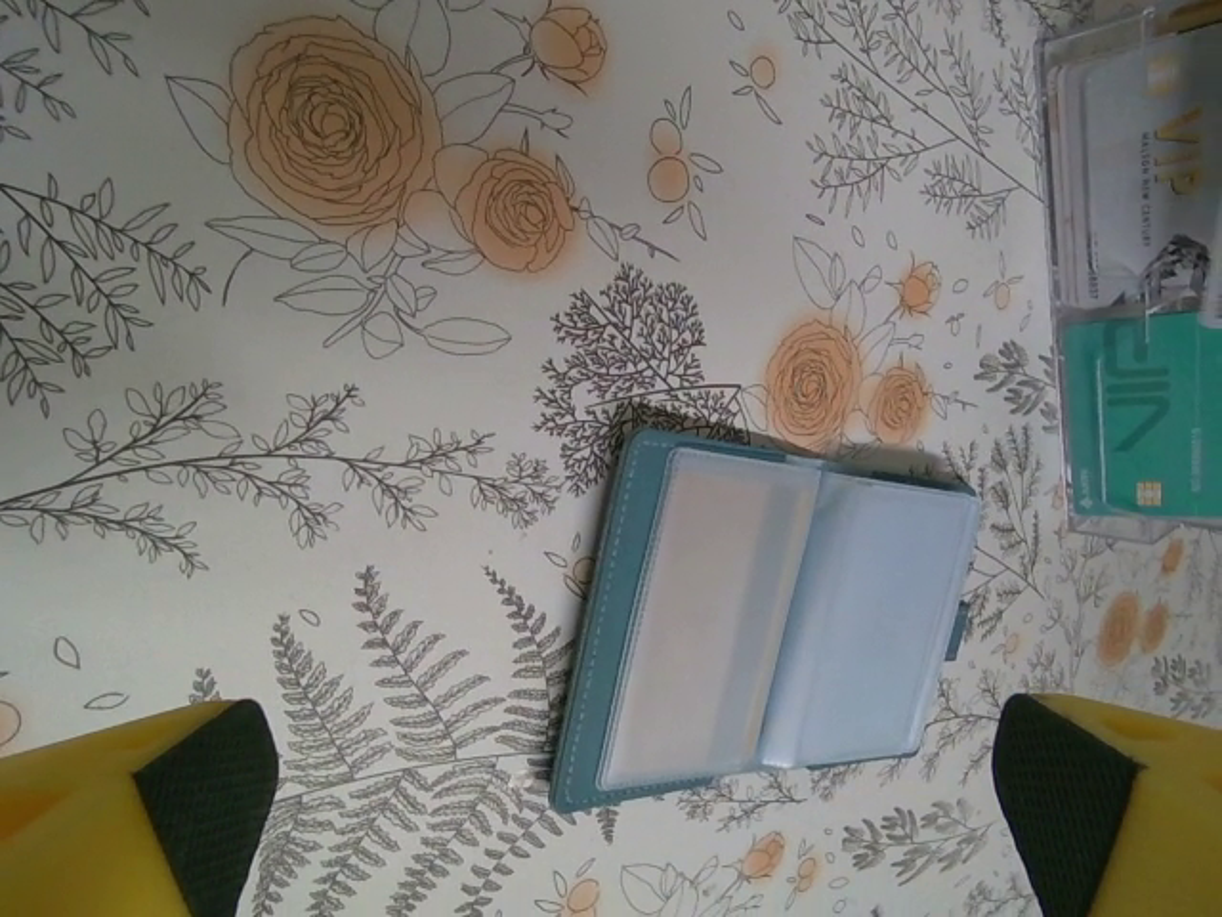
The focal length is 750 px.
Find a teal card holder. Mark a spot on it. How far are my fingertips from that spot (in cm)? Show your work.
Where the fingertips would meet: pixel (631, 732), depth ≈ 9.4 cm
Teal card holder: pixel (774, 621), depth ≈ 22.2 cm
Forward = object depth - fingertip depth = 22.2 - 9.4 = 12.8 cm
Right of the fingertips ≈ 4.5 cm
Down from the fingertips ≈ 1.4 cm
Total distance = sqrt(forward^2 + right^2 + down^2) = sqrt(12.8^2 + 4.5^2 + 1.4^2) = 13.6 cm
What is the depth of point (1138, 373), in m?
0.277
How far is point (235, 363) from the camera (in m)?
0.144
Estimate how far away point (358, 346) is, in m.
0.156
